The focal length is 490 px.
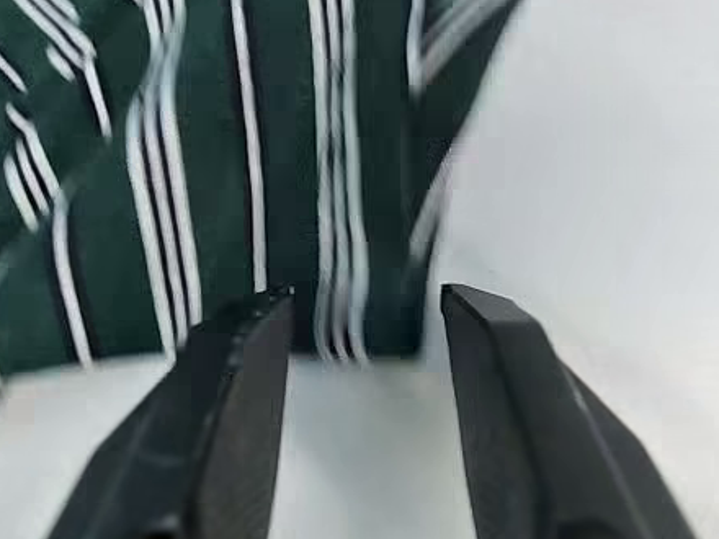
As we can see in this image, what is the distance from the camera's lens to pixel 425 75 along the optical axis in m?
0.104

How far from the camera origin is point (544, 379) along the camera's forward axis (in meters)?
0.064

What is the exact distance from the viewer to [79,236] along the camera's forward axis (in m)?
0.109

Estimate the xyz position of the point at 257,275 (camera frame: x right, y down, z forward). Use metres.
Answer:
(-0.022, 0.001, 0.107)

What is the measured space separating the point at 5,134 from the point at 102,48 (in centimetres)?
3.4

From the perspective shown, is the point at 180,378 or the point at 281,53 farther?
the point at 281,53

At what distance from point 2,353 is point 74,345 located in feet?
0.058

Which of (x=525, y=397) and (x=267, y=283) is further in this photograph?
(x=267, y=283)

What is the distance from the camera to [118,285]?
107 mm

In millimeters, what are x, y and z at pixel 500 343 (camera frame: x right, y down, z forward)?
(19, 10, 68)

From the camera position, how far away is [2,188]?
0.417ft

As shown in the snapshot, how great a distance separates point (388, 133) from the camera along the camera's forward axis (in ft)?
0.344

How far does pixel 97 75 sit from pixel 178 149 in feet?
0.116

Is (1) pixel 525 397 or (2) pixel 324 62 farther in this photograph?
(2) pixel 324 62

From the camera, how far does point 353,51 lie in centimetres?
10.6

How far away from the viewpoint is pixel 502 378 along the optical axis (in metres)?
0.064

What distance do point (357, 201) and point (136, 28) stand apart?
71mm

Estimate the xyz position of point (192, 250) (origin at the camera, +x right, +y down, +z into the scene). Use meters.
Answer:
(-0.037, -0.004, 0.108)

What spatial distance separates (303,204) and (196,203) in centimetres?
2.3

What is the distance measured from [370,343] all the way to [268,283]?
0.025 meters

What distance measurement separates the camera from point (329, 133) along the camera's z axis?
0.354 ft
